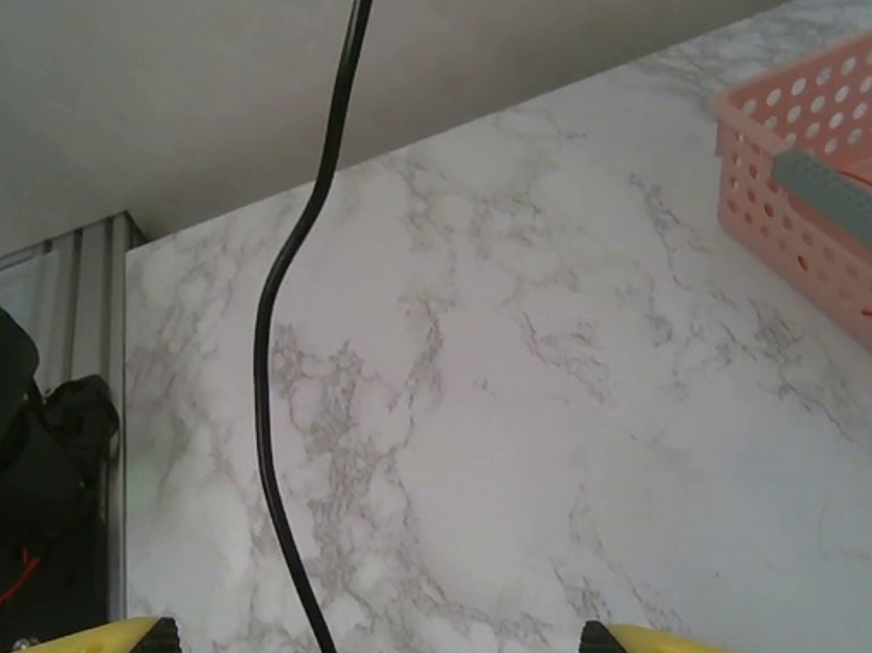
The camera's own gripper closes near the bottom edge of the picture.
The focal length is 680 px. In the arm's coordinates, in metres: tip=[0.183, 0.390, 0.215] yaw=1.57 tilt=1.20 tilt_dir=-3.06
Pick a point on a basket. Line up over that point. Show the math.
Basket: at (821, 138)
Spot straight below the gripper: below the picture
Gap right in the picture ≈ 0.228 m
Gap up in the picture ≈ 0.338 m
Picture right, in the arm's axes = (cos(yaw), sin(yaw)) = (cos(1.57), sin(1.57)) = (0.001, 1.000)
Picture up, in the arm's axes = (-sin(yaw), cos(yaw)) = (-1.000, 0.001)
Move = gap right × picture right + gap up × picture up = 0.228 × (0.001, 1.000) + 0.338 × (-1.000, 0.001) = (-0.338, 0.228) m
Target = tip + move = (0.183, 0.390) + (-0.338, 0.228) = (-0.155, 0.618) m
Distance to move = √((-0.338)² + 0.228²) = 0.408 m
Lined up before the move (within 0.02 m)? 0.408 ≥ 0.02, so no
